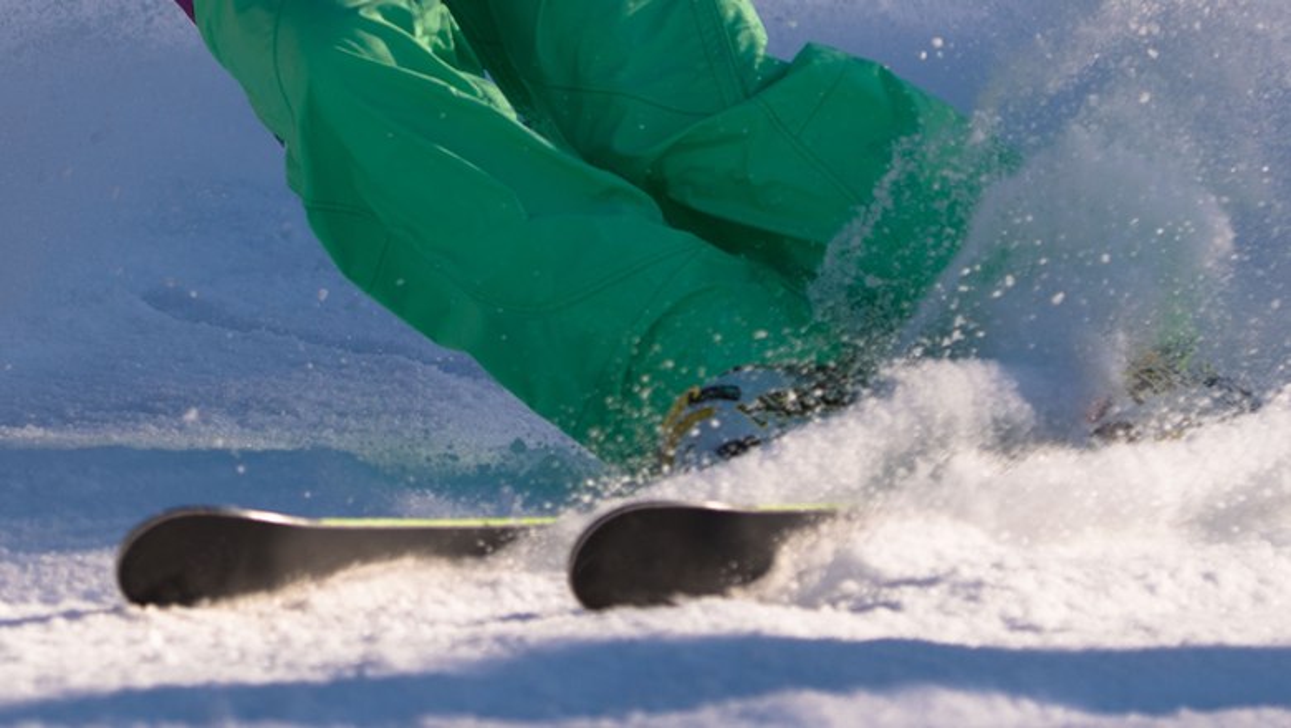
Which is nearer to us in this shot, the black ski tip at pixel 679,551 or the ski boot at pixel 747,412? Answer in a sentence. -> Checking the black ski tip at pixel 679,551 against the ski boot at pixel 747,412, the one with less depth is the black ski tip.
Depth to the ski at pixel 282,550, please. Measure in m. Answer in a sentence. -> The ski at pixel 282,550 lies at roughly 2.22 meters from the camera.
